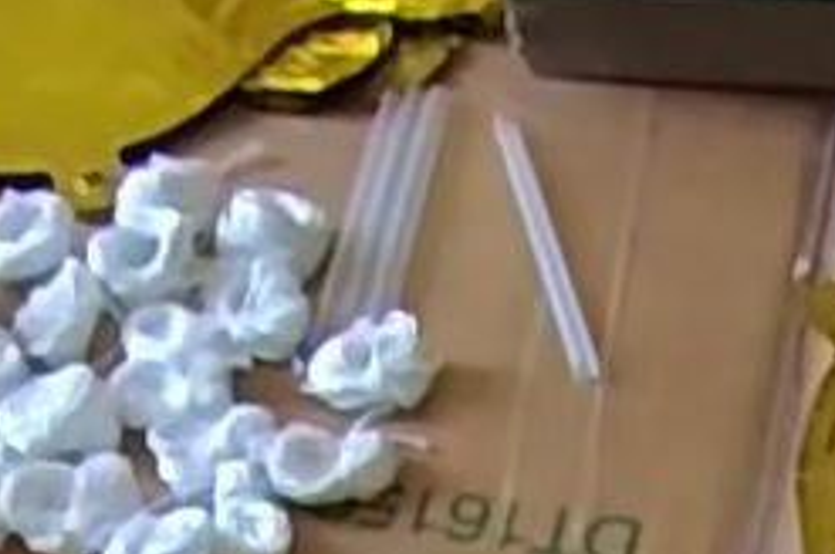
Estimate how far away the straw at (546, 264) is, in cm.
47.9
